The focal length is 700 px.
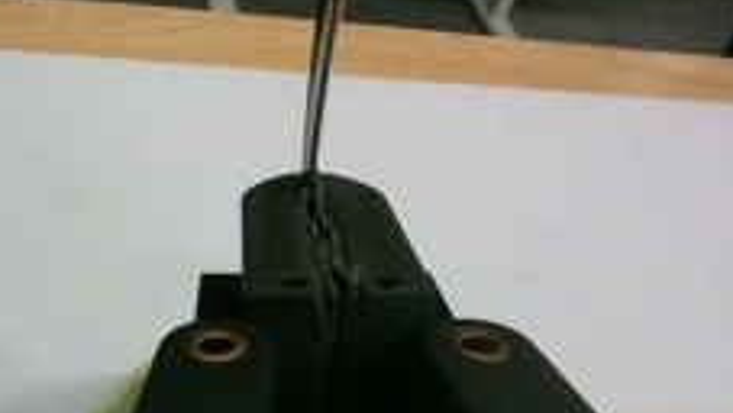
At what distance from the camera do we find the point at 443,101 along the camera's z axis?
1.319 ft

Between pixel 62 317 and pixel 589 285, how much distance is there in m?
0.217

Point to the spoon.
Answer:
(330, 20)

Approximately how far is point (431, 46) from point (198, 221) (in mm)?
258

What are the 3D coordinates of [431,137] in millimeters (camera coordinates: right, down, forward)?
(31, -36, 371)

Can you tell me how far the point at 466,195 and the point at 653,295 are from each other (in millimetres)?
89

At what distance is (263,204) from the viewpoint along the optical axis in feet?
0.328

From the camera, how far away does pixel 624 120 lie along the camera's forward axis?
1.445ft

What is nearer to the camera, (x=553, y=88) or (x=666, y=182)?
(x=666, y=182)

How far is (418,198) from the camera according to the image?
33.0cm

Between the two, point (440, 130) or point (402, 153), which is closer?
point (402, 153)

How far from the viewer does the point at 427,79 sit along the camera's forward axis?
0.449 m

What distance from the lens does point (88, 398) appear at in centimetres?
21.0

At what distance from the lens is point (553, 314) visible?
0.978 feet

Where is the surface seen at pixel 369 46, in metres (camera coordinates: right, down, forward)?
(0.000, -0.103, 0.460)

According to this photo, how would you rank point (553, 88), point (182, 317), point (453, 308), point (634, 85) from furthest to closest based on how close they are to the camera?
point (634, 85) → point (553, 88) → point (453, 308) → point (182, 317)

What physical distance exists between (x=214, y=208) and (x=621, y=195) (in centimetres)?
21.0

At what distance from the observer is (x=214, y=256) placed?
0.881 feet
